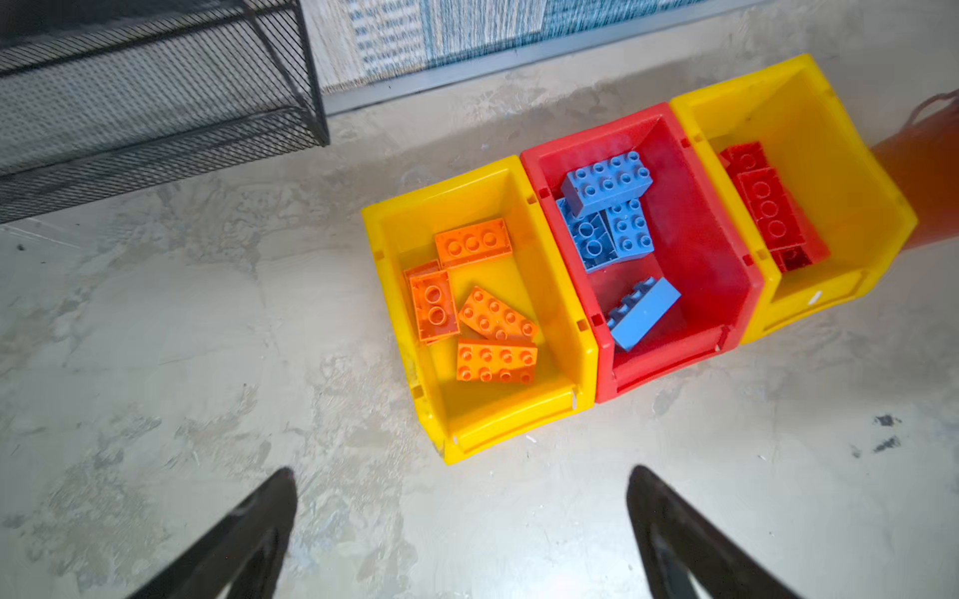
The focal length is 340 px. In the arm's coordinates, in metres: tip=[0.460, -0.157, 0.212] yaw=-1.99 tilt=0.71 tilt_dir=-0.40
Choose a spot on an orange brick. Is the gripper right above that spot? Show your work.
Orange brick: pixel (471, 244)
Going straight down, the gripper lands at: (459, 416)
Offset right in the picture ≈ 0.010 m
Offset up in the picture ≈ 0.133 m
Picture right, in the arm's axes = (cos(yaw), sin(yaw)) = (cos(-1.99), sin(-1.99)) = (-0.407, -0.913)
Picture up, in the arm's axes = (-sin(yaw), cos(yaw)) = (0.913, -0.407)
Move = offset right × picture right + offset up × picture up = 0.010 × (-0.407, -0.913) + 0.133 × (0.913, -0.407) = (0.117, -0.063) m
Target = tip + move = (0.460, -0.157) + (0.117, -0.063) = (0.577, -0.220) m
Length of the move = √(0.117² + (-0.063)²) = 0.133 m
Lined up (within 0.02 m)? 0.133 ≥ 0.02, so no
